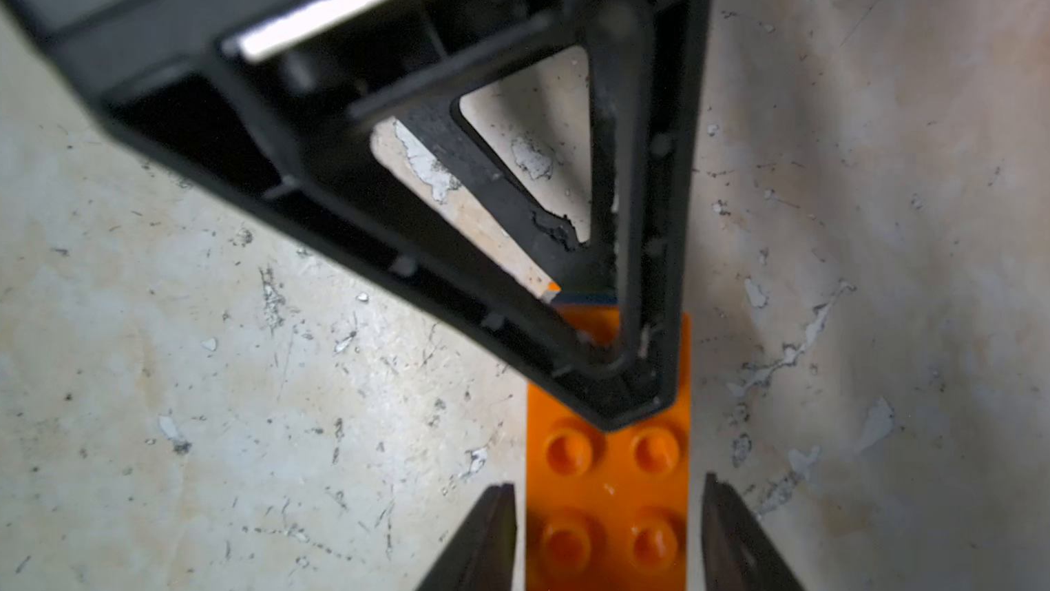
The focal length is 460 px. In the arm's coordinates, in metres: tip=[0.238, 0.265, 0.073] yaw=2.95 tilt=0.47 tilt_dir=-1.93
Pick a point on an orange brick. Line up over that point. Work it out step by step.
Orange brick: pixel (609, 530)
Spot straight below the gripper: (596, 512)
Offset right in the picture: about 0.003 m
Offset up in the picture: about -0.003 m
Picture right, in the arm's axes = (cos(yaw), sin(yaw)) = (cos(2.95), sin(2.95)) = (-0.982, 0.190)
Picture up, in the arm's axes = (-sin(yaw), cos(yaw)) = (-0.190, -0.982)
Move = offset right * picture right + offset up * picture up = 0.003 * (-0.982, 0.190) + (-0.003) * (-0.190, -0.982) = (-0.002, 0.004) m
Goal = tip + move = (0.238, 0.265) + (-0.002, 0.004) = (0.236, 0.269) m
Distance to move = sqrt((-0.002)^2 + 0.004^2) = 0.004 m
Already lined up (within 0.02 m)? 0.004 < 0.02, so yes
